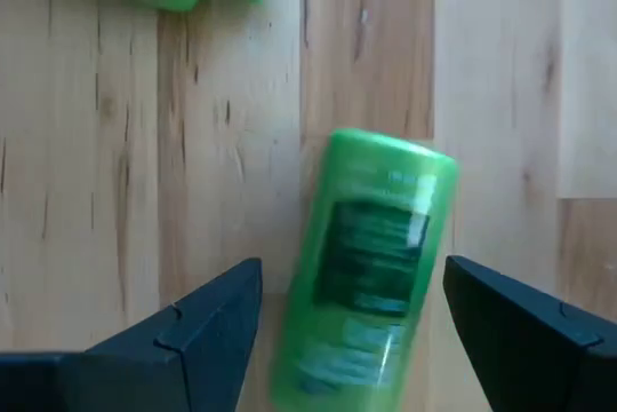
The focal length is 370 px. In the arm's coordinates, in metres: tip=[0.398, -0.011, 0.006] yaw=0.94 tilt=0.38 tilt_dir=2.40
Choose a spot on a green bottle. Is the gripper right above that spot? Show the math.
Green bottle: pixel (387, 182)
Where the gripper would land: (361, 268)
Error right in the picture ≈ 0.005 m
Error up in the picture ≈ 0.024 m
Picture right, in the arm's axes = (cos(yaw), sin(yaw)) = (cos(0.94), sin(0.94)) = (0.590, 0.808)
Picture up, in the arm's axes = (-sin(yaw), cos(yaw)) = (-0.808, 0.590)
Move = error right × picture right + error up × picture up = 0.005 × (0.590, 0.808) + 0.024 × (-0.808, 0.590) = (-0.016, 0.018) m
New position = tip + move = (0.398, -0.011) + (-0.016, 0.018) = (0.382, 0.007) m
Length of the move = √((-0.016)² + 0.018²) = 0.024 m
Lined up (within 0.02 m)? 0.024 ≥ 0.02, so no
